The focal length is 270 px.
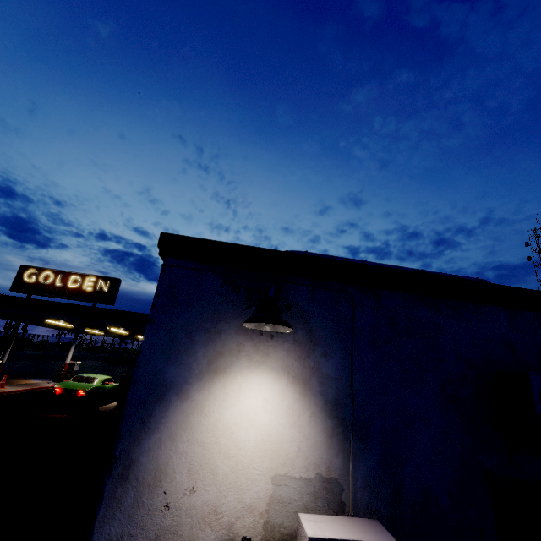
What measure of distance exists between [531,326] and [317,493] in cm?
320

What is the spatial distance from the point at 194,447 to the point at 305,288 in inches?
75.0

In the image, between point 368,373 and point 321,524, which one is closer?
point 321,524

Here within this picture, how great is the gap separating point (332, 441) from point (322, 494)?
17.1 inches

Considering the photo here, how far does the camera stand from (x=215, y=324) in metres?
2.87

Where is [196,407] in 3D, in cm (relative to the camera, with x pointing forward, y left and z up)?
(259, 71, -132)

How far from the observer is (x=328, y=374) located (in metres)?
2.84

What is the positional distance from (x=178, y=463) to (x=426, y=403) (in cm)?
254

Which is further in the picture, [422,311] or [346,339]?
[422,311]

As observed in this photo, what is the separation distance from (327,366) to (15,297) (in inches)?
631

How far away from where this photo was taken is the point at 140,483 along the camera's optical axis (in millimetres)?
2354

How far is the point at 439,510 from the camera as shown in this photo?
2564 millimetres

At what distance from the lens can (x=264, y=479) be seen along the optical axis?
2.47m

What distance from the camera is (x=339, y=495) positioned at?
2504mm

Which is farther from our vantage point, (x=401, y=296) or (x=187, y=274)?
(x=401, y=296)

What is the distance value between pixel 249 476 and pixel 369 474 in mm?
1149

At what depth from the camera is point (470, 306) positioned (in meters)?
3.31

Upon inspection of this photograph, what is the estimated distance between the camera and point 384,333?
3064 mm

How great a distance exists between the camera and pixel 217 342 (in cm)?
281

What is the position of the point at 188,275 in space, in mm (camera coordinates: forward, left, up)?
(3008, 907, -52)

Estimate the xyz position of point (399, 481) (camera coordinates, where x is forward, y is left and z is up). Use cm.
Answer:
(260, -124, -203)
